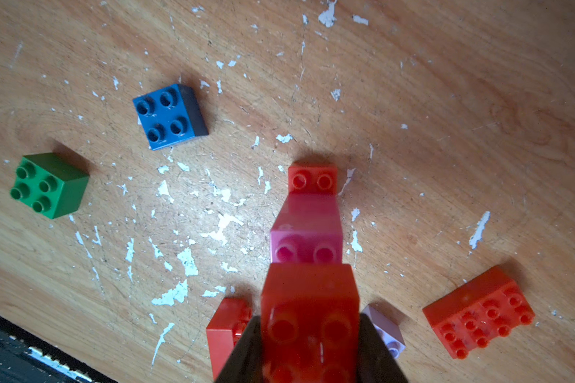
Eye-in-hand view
[request] Could the gripper sweep through the whole right half of the photo and hit the green brick near (49, 183)?
[reply] No.
[request] Viewing this image upside down (turned, not mirrored), which side of the red studded plastic brick near (477, 314) is the blue brick near (168, 110) on, left or right?
[reply] Right.
[request] If a zoomed-in crop is centered on the red studded plastic brick near (477, 314) and I want it on the blue brick near (168, 110) instead, which way do I slide the crop, right or left?
[reply] Left.
